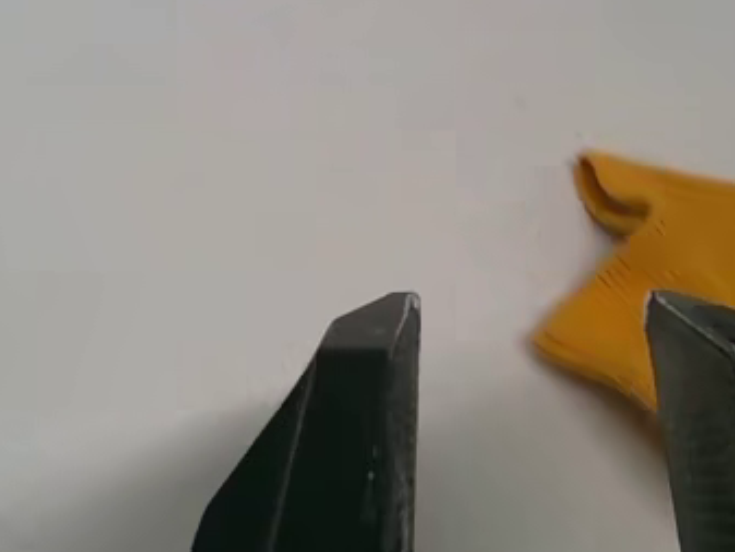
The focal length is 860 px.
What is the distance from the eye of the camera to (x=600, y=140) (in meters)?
0.194

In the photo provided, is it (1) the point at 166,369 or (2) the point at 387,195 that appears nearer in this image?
(1) the point at 166,369

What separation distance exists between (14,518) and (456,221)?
9.1 centimetres

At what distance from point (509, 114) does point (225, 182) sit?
0.069 metres

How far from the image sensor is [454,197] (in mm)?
171

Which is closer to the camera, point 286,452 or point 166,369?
point 286,452

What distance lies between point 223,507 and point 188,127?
4.10 inches

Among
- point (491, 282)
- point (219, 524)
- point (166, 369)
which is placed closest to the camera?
point (219, 524)

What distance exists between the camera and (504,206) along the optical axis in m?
0.173

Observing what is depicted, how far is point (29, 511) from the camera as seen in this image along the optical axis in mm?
117

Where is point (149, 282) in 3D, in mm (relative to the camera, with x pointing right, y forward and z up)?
(-34, 140, -1)

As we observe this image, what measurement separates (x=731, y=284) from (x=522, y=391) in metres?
0.056

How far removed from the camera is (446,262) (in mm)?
161

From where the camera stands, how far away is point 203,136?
160 mm

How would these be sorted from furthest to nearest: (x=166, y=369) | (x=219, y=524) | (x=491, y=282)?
(x=491, y=282), (x=166, y=369), (x=219, y=524)

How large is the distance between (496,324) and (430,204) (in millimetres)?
28

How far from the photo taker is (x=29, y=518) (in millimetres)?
117

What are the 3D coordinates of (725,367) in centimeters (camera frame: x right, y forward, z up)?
(3.2, 7.4, -0.8)

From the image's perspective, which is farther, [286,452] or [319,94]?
[319,94]

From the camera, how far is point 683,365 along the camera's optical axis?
0.278 feet

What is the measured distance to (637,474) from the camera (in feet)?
0.486

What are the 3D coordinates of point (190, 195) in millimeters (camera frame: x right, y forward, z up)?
(-30, 152, 14)
